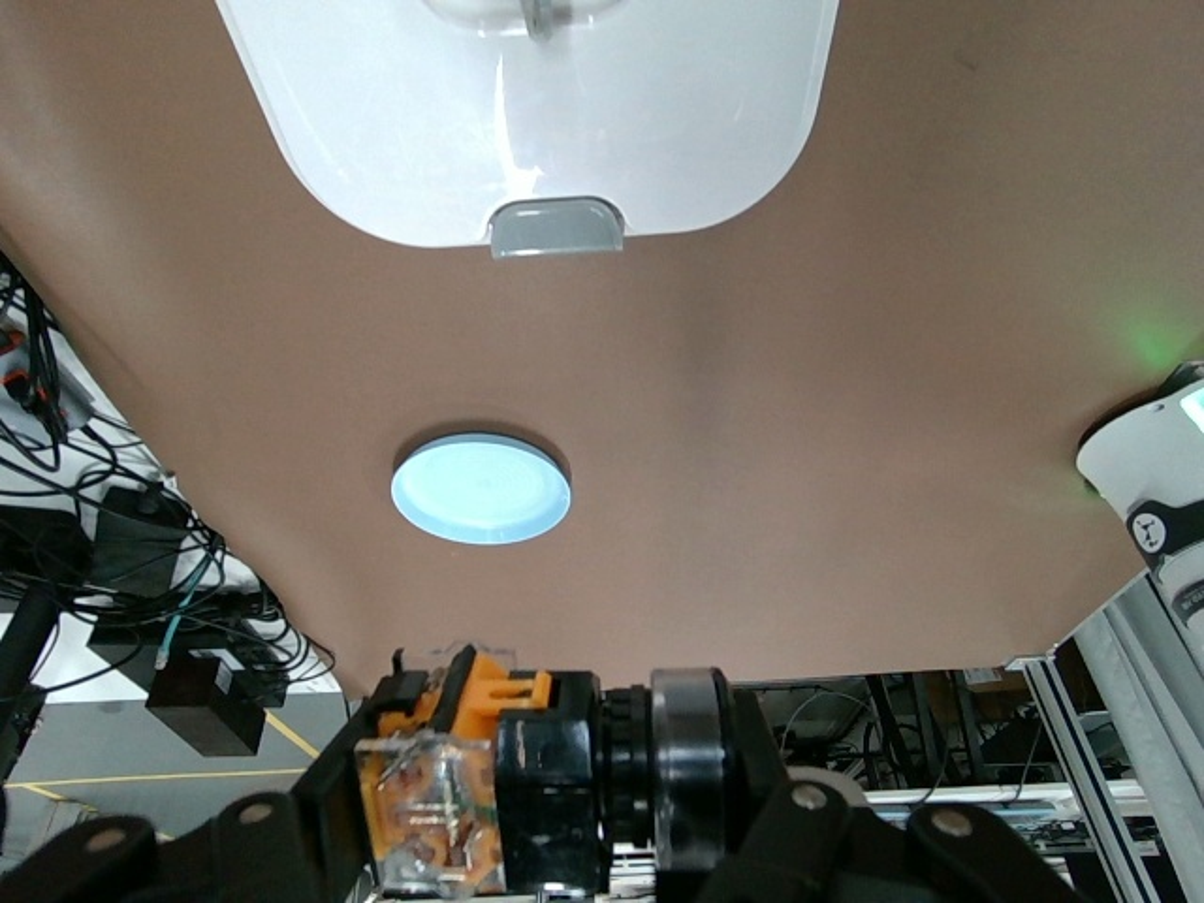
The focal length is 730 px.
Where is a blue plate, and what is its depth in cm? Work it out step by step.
Position in the image: (480, 490)
Endpoints: (392, 489), (570, 489)
Apparent span = 570 − 392 = 178 px
True span ≈ 18.6 cm
Depth = focal length × true span ÷ apparent span = 730 × 18.6 ÷ 178 = 76.3 cm
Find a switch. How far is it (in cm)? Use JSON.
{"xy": [505, 779], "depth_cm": 12.3}
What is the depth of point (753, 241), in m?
0.547
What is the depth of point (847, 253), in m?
0.560
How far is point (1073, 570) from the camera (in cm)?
100.2
